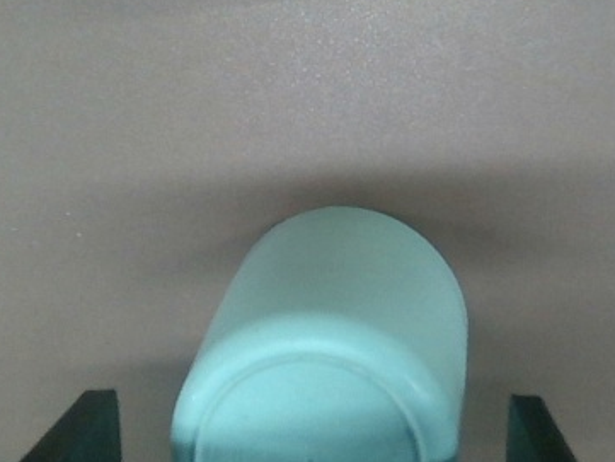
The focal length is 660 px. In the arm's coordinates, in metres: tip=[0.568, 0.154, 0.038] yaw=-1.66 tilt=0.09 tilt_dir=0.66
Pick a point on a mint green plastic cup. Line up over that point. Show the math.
Mint green plastic cup: at (321, 399)
Where the gripper would land: (320, 411)
Error right in the image ≈ 0.005 m
Error up in the image ≈ 0.020 m
Image right, in the arm's axes = (cos(yaw), sin(yaw)) = (cos(-1.66), sin(-1.66)) = (-0.089, -0.996)
Image up, in the arm's axes = (-sin(yaw), cos(yaw)) = (0.996, -0.089)
Move = error right × image right + error up × image up = 0.005 × (-0.089, -0.996) + 0.020 × (0.996, -0.089) = (0.019, -0.007) m
Goal = tip + move = (0.568, 0.154) + (0.019, -0.007) = (0.587, 0.147) m
Length of the move = √(0.019² + (-0.007)²) = 0.02025 m
Lined up before moving (within 0.02 m)? 0.02025 ≥ 0.02, so no
